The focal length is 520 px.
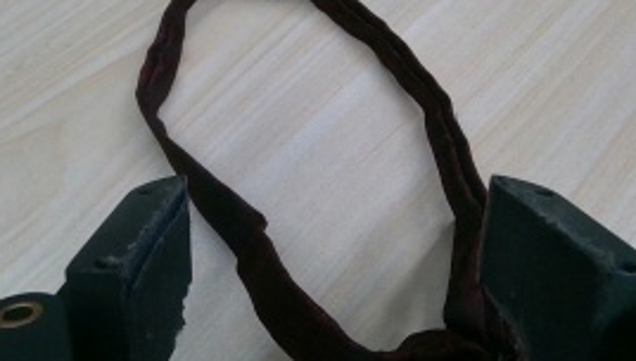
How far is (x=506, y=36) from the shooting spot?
0.200 metres

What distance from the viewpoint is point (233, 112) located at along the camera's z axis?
18.1cm

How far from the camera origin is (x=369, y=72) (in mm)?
191

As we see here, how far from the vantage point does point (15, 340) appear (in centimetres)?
6.0

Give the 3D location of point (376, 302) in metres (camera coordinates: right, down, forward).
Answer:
(0.017, 0.036, 0.153)

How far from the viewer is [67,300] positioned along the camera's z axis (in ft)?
0.222

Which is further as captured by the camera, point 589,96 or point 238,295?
point 589,96

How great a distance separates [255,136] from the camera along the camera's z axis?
17.7 centimetres

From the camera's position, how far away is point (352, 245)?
16.1 centimetres

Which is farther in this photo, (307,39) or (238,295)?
(307,39)

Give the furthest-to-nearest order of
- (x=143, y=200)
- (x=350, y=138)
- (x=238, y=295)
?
1. (x=350, y=138)
2. (x=238, y=295)
3. (x=143, y=200)

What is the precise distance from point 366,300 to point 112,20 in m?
0.145

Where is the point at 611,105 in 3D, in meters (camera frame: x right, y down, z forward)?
(0.103, -0.026, 0.187)

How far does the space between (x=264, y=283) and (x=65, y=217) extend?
69 mm

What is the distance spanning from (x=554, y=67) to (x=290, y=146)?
0.103m

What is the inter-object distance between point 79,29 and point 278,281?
0.425ft

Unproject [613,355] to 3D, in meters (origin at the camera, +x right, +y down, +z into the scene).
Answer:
(0.041, 0.024, 0.073)

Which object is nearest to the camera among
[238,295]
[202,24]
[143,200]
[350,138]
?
[143,200]

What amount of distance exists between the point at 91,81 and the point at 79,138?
2.4cm

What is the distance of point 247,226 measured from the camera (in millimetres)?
159

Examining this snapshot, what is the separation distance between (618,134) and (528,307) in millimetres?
122

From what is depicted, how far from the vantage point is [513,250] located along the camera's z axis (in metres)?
0.093

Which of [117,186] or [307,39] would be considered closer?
[117,186]
